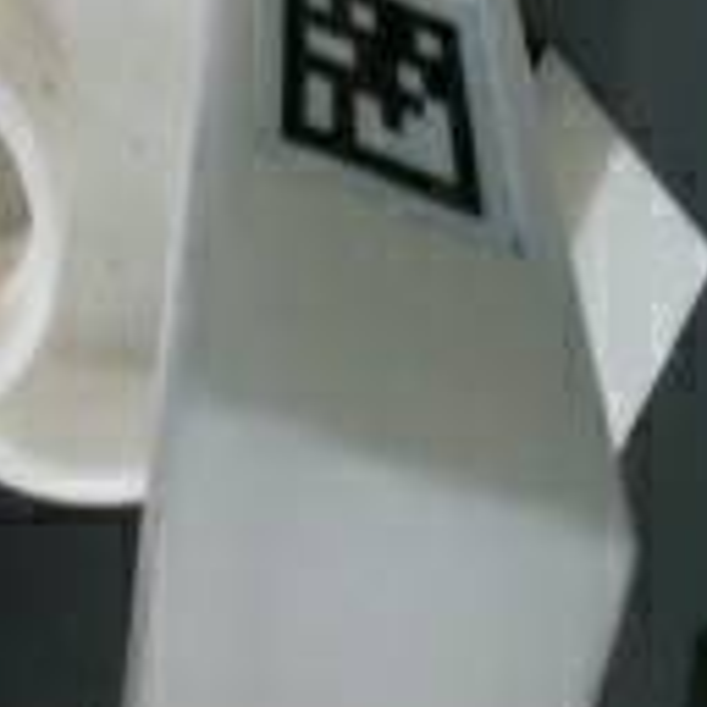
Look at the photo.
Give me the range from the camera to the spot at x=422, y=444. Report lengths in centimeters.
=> approximately 6.8 centimeters
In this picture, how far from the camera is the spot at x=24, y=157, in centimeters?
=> approximately 11.8 centimeters
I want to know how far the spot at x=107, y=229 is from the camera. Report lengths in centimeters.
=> approximately 14.5 centimeters
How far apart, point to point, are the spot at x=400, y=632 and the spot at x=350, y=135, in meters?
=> approximately 0.028 meters
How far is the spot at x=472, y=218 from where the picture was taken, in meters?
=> approximately 0.084 meters
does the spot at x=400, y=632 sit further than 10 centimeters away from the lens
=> no
